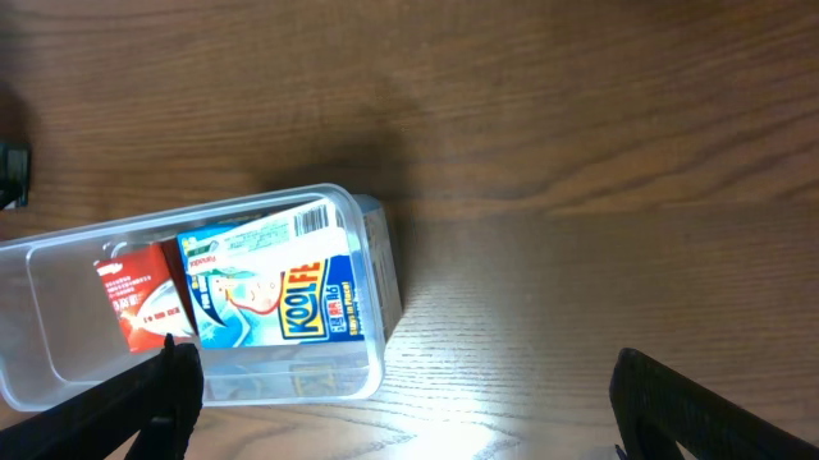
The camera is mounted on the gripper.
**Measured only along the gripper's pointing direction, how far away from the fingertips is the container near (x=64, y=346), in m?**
0.209

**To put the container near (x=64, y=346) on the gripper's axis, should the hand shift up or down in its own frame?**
down

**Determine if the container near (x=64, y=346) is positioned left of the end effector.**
yes

